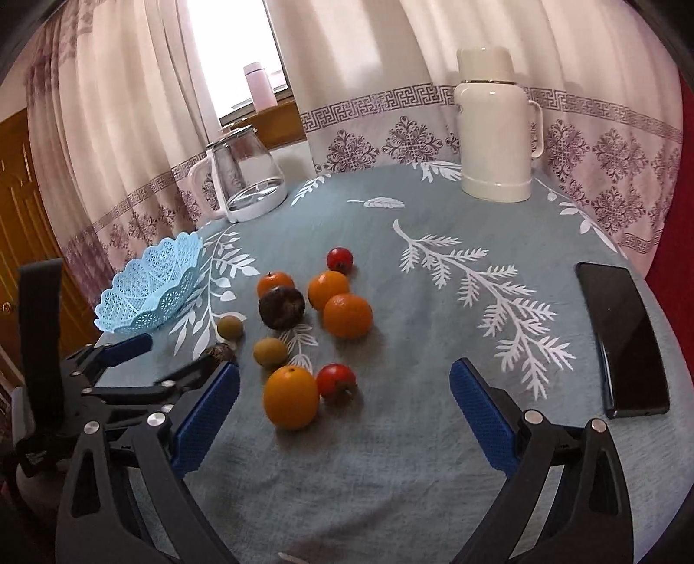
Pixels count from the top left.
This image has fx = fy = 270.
The width of the dark brown fruit at <280, 306> is 4 cm.
Measured in 3D, the distance from the tomato at <341, 261> to the dark brown fruit at <280, 306> is 8 cm.
Of the dark brown fruit at <280, 306> and the tomato at <341, 261>, the one sitting further away is the tomato.
